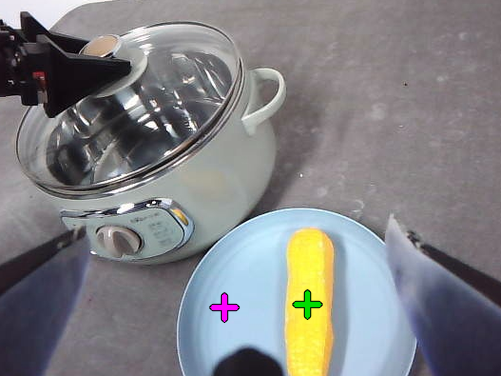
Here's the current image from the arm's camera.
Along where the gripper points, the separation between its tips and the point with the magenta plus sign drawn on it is 8.0 inches.
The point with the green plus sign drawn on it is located 9.2 inches from the end effector's fingertips.
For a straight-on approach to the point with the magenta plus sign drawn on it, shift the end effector 0.6 inches left and 8.0 inches down.
